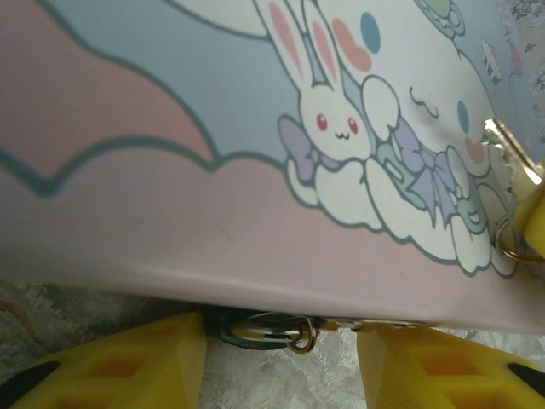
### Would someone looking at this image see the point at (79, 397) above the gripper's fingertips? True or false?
False.

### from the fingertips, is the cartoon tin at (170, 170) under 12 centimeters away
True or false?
True.

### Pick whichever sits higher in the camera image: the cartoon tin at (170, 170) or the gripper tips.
The cartoon tin at (170, 170).

